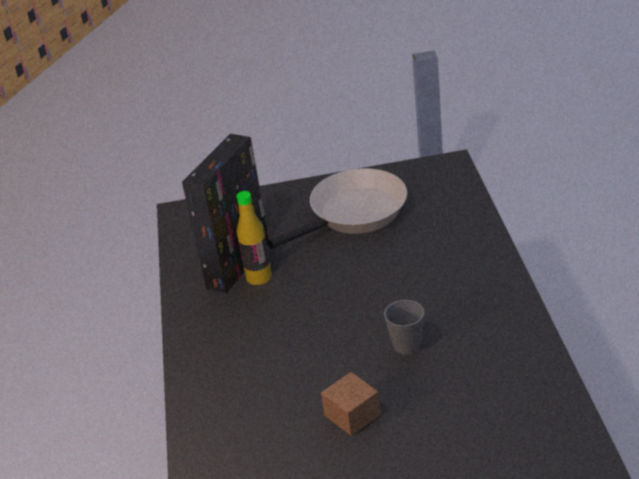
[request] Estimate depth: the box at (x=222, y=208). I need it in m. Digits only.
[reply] 2.4
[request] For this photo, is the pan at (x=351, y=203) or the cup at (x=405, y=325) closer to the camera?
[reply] cup
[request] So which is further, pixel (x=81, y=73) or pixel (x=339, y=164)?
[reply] pixel (x=81, y=73)
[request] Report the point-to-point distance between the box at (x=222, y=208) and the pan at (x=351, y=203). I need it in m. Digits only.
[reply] 0.4
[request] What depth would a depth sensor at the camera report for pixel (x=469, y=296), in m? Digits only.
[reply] 2.3
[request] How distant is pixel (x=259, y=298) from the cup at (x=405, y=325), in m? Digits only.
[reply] 0.4
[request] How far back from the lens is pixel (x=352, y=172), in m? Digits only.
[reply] 2.7
